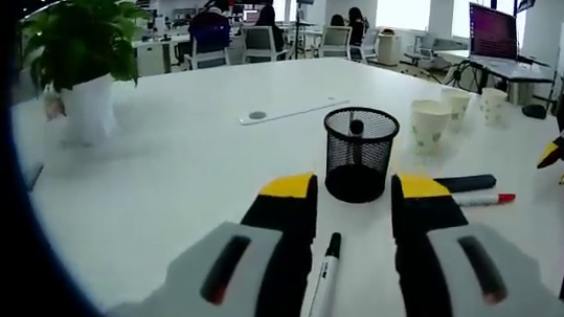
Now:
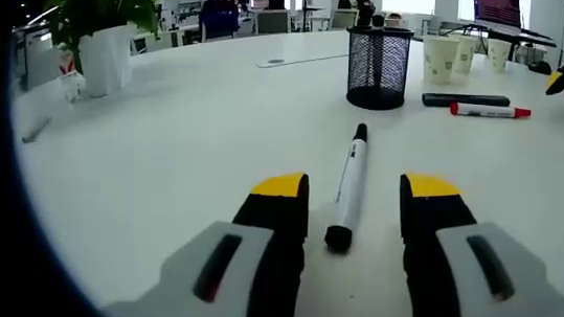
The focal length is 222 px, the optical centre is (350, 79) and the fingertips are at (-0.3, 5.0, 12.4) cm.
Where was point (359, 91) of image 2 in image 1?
[338, 174]
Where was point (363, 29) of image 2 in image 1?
[342, 135]
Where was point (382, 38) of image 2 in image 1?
[361, 144]
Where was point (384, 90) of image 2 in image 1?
[364, 174]
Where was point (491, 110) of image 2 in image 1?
[473, 200]
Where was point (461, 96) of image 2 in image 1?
[446, 180]
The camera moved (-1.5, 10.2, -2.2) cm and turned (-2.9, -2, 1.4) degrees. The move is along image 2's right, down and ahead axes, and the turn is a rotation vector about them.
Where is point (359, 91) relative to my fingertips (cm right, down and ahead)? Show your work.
Same point in image 1: (338, 174)
Lens distortion: too large to triangulate
Depth by eye ≈ 28.1 cm
Right of the camera = (x − centre x) × depth / focal length = (359 − 350) × 28.1 / 222 = 1.1 cm
Down from the camera = (y − centre y) × depth / focal length = (91 − 79) × 28.1 / 222 = 1.5 cm
Offset = (right, down, depth) − fingertips = (1.1, 1.5, 28.1) − (-0.3, 5.0, 12.4) = (1.4, -3.5, 15.7) cm
Would the fingertips close on that exact spot? no
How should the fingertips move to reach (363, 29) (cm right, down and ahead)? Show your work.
Same point in image 1: (342, 135)
Lens distortion: small
Corrected for the turn = (342, 135) rotated by (2.9, 2, -1.4) degrees = (351, 123)
Parallax in y = 123 − 29 = 94 px
Pixels from centre = 123 − 79 = 44 px
Depth = (focal length × move down − pixels from centre × move ahead) / parallax = (222 × 10.2 − 44 × (-2.2)) / 94 = (2264.4 − (-96.8)) / 94 = 2361.2 / 94 = 25.1 cm
Right of the camera = (x − centre x) × depth / focal length = (363 − 350) × 25.1 / 222 = 1.5 cm
Down from the camera = (y − centre y) × depth / focal length = (29 − 79) × 25.1 / 222 = -5.7 cm
Offset = (right, down, depth) − fingertips = (1.5, -5.7, 25.1) − (-0.3, 5.0, 12.4) = (1.8, -10.7, 12.7) cm
Would the fingertips close on that exact spot? no
